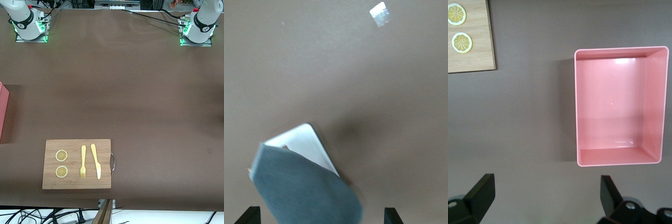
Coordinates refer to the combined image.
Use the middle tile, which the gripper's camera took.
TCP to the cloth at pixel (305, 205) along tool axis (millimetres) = 153
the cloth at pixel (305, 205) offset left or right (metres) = left by 0.04
